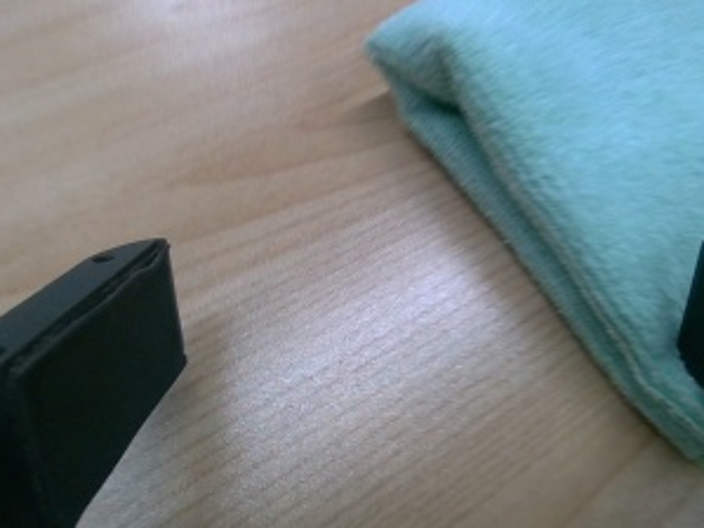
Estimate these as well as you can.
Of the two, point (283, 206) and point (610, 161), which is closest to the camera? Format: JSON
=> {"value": "point (610, 161)"}
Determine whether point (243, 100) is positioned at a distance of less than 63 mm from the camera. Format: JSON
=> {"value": false}
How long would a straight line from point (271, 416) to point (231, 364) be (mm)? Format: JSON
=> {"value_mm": 14}
